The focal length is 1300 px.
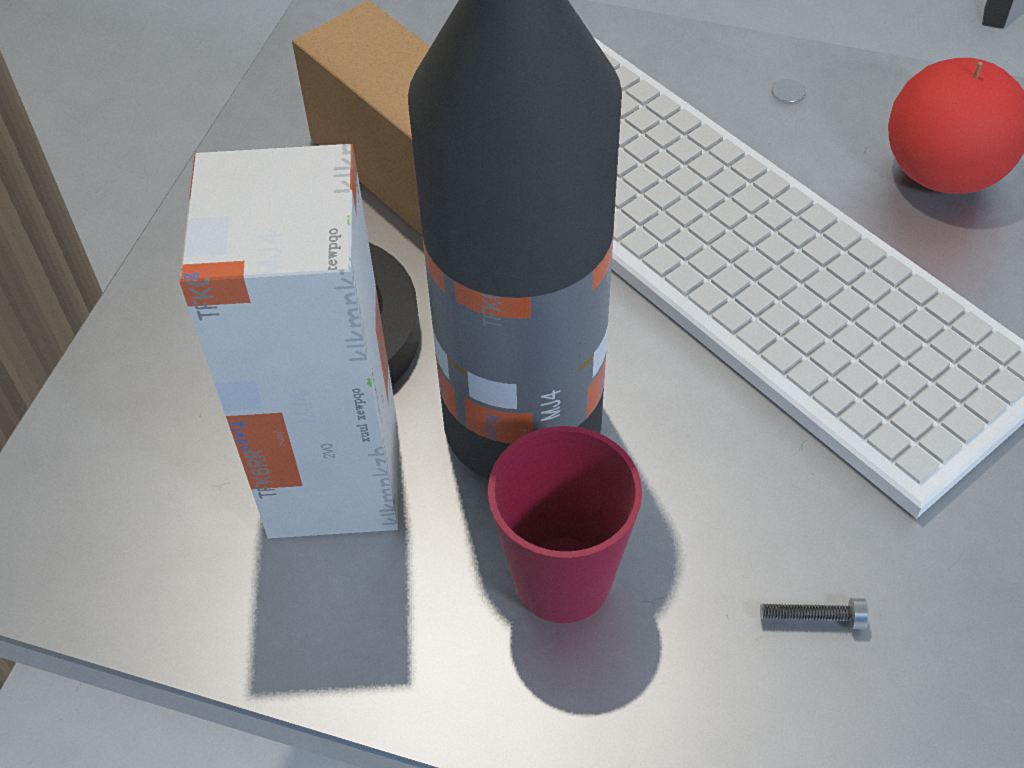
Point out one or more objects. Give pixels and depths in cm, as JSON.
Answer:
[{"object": "coin", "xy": [788, 91], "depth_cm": 87.0}, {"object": "box", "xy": [294, 334], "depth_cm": 54.2}]

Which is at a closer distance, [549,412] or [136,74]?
[549,412]

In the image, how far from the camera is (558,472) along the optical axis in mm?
630

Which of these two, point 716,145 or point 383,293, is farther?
point 716,145

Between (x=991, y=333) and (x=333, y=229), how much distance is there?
40.0 cm

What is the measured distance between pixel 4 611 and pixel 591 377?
319 mm

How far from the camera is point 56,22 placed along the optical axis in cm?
215.6

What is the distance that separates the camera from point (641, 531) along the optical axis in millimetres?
674

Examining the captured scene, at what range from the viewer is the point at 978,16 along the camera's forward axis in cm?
211.6

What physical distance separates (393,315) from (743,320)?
0.20 m

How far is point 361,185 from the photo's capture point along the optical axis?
2.719ft

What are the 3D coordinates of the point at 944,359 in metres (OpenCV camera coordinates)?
(0.239, -0.014, 0.715)

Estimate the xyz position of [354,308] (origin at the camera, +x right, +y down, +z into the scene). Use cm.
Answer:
(-6.5, -3.1, 53.1)

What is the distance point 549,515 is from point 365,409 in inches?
4.73

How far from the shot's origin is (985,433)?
689 mm

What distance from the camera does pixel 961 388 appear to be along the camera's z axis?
703 mm

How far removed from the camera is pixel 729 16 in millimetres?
2129

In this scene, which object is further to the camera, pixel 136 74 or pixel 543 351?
pixel 136 74
